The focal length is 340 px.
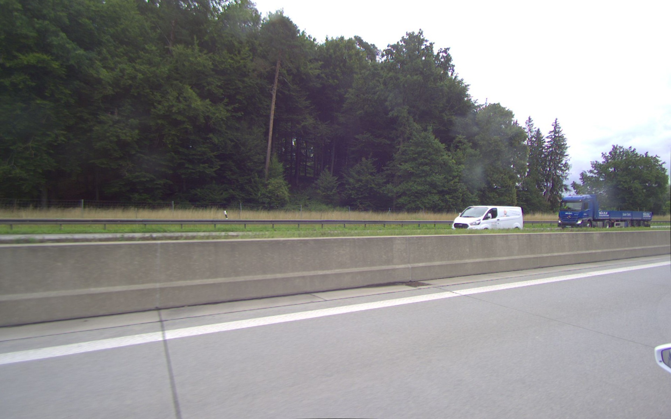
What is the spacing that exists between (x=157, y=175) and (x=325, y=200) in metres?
23.7

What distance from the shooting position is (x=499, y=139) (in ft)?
184

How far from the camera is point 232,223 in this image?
928 inches

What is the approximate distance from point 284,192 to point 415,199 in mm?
18770

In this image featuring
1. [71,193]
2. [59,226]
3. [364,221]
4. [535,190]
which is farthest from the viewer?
[535,190]

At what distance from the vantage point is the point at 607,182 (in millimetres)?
77081

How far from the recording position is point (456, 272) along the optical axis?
27.7 feet

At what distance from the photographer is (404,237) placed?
7786mm

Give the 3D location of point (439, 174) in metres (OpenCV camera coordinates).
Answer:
(14.54, -5.12, 49.20)

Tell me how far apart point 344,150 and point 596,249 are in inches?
2350

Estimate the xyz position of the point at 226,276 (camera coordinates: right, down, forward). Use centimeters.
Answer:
(-187, 103, 578)

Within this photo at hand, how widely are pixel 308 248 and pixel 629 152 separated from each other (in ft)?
318

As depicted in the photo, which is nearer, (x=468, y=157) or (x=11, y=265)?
(x=11, y=265)

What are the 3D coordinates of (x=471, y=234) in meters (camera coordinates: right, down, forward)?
(3.48, 0.57, 8.92)

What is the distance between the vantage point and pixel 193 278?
5.47 meters

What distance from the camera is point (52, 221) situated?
18.4 m

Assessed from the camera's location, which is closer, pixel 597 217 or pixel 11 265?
pixel 11 265

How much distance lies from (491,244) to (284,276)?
19.6 feet

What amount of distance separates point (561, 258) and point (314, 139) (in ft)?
162

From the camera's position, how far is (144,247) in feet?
17.1

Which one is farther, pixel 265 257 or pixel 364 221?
pixel 364 221

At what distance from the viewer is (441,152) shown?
51.5 m

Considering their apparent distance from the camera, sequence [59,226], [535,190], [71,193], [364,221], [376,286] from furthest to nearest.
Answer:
[535,190]
[71,193]
[364,221]
[59,226]
[376,286]
